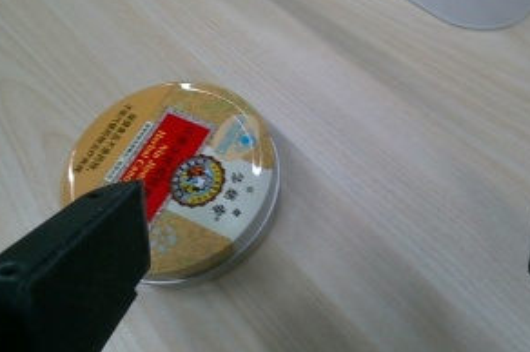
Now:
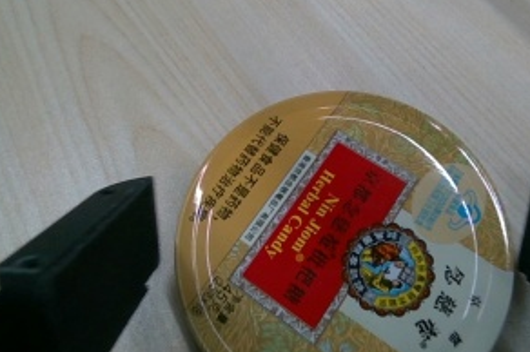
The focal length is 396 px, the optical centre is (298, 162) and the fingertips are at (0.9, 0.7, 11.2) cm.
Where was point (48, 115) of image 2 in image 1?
out of view
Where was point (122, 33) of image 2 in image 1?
[32, 73]
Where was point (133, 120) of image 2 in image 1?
[43, 131]
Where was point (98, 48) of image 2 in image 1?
[14, 85]
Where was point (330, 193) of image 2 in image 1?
[162, 143]
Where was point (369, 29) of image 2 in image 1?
[212, 47]
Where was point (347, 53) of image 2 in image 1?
[197, 65]
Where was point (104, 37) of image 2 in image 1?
[18, 77]
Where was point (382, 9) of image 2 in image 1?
[222, 33]
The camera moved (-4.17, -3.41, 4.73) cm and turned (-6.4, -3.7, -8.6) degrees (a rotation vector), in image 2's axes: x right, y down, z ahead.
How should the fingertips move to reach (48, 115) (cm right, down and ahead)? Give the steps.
Same point in image 1: out of view, so can't triangulate
Depth by eye ~ 12.4 cm
Right of the camera = (x - centre x) * depth / focal length = (48 - 298) * 12.4 / 396 = -7.8 cm
Down from the camera = (y - centre y) * depth / focal length = (115 - 162) * 12.4 / 396 = -1.5 cm
From the fingertips = (right, down, depth) - fingertips = (-7.8, -1.5, 12.4) - (0.9, 0.7, 11.2) = (-8.7, -2.2, 1.2) cm
If I closed now, would that point be between the fingertips? no
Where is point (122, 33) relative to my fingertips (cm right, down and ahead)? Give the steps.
Same point in image 1: (32, 73)
Lens distortion: small
Corrected for the turn = (32, 73) rotated by (6.4, 3.7, 8.6) degrees = (78, -8)
Disparity in x = 78 - 122 = -44 px
Pixels from centre = 78 - 298 = -220 px
Depth = (focal length * move right - pixels from centre * move ahead) / disparity = (396 * (-4.17) - (-220) * 4.73) / (-44) = (-1651.32 - (-1040.6)) / (-44) = -610.72 / (-44) = 13.9 cm
Right of the camera = (x - centre x) * depth / focal length = (122 - 298) * 13.9 / 396 = -6.2 cm
Down from the camera = (y - centre y) * depth / focal length = (33 - 162) * 13.9 / 396 = -4.5 cm
From the fingertips = (right, down, depth) - fingertips = (-6.2, -4.5, 13.9) - (0.9, 0.7, 11.2) = (-7.1, -5.2, 2.7) cm
If I closed now, would that point be between the fingertips? no
